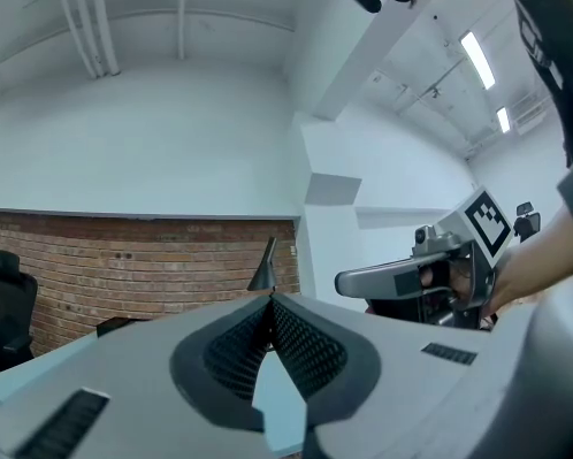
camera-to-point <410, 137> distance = 211.5 centimetres
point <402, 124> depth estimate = 213.9 centimetres
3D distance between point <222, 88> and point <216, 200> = 105.5 centimetres
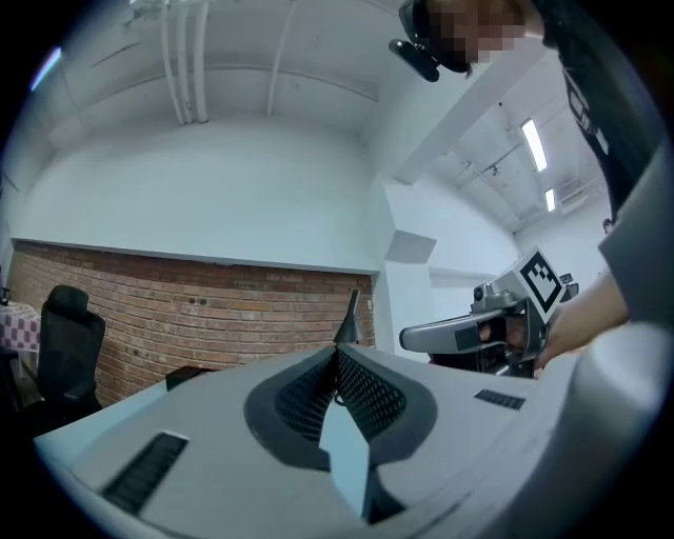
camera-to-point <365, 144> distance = 149.6 centimetres
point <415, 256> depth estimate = 105.3 centimetres
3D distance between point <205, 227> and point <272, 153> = 77.9 centimetres
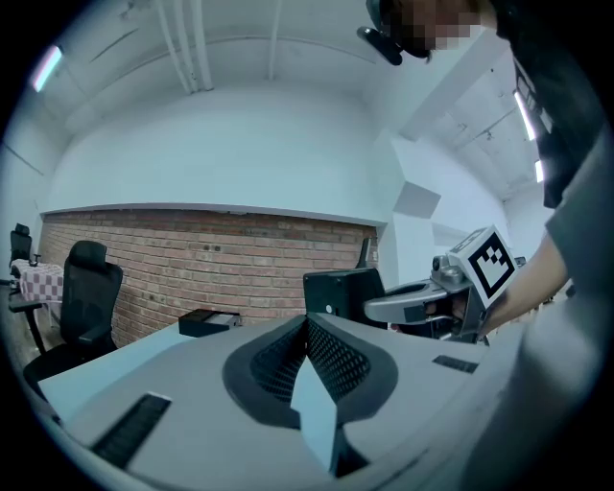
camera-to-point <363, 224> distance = 99.1 centimetres
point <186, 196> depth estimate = 65.1 centimetres
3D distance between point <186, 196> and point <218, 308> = 65.8 centimetres
